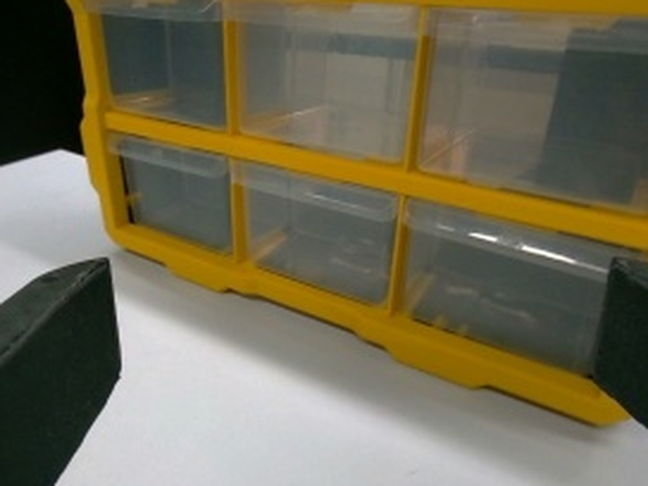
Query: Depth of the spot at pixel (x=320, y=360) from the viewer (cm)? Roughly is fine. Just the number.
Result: 32
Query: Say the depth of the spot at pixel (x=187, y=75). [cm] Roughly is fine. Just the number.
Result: 34
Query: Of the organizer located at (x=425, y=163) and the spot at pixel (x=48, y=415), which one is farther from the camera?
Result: organizer located at (x=425, y=163)
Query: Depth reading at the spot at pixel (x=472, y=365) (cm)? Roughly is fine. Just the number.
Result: 30
